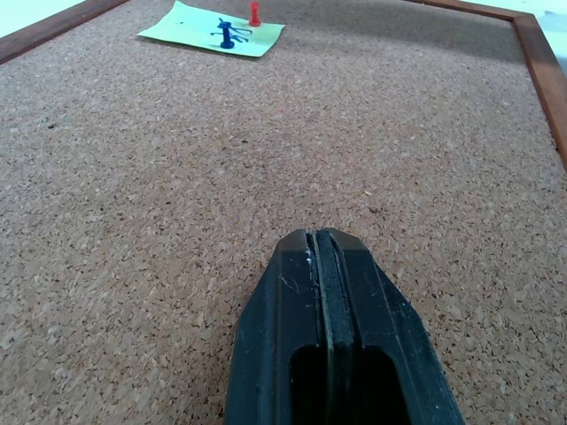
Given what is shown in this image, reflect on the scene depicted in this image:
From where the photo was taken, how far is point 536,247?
118 mm

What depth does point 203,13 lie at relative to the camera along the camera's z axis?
227mm

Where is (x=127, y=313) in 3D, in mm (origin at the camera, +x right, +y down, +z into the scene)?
(-42, 27, 92)

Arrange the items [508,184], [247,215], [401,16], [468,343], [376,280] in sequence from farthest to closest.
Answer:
[401,16], [508,184], [247,215], [468,343], [376,280]

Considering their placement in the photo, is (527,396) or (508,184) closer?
(527,396)

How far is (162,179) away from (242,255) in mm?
44

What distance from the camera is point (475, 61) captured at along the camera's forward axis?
216 mm

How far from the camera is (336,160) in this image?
0.139m

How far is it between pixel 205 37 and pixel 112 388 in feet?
0.629

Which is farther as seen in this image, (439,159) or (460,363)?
(439,159)

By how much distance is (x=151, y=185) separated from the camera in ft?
0.403

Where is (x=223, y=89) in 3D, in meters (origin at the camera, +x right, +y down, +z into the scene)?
(-0.029, -0.061, 0.168)

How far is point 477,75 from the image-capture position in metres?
0.202

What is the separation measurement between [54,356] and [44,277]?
0.024 metres

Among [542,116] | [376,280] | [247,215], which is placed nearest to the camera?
[376,280]

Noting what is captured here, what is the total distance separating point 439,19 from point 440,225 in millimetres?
212

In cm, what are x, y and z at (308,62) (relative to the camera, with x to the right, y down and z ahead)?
(1.4, -8.6, 19.4)

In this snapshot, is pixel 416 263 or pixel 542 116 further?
pixel 542 116

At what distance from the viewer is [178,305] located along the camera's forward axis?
95 millimetres

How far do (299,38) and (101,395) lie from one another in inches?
8.29

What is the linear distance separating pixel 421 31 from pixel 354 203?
0.598ft

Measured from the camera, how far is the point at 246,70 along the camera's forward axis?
183 mm

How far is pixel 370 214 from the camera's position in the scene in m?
0.122
